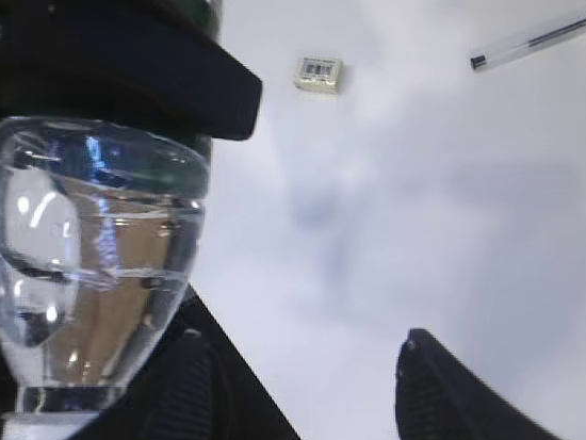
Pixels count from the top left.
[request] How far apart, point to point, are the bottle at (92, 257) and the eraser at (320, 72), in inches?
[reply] Approximately 11.3 inches.
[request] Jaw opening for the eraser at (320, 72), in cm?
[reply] Around 2.5 centimeters, I'd say.
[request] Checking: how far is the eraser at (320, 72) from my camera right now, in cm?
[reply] I'd estimate 38.0 centimeters.
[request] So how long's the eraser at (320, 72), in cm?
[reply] 3.5 centimeters or so.
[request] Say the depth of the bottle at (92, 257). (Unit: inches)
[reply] Looks like 5.1 inches.
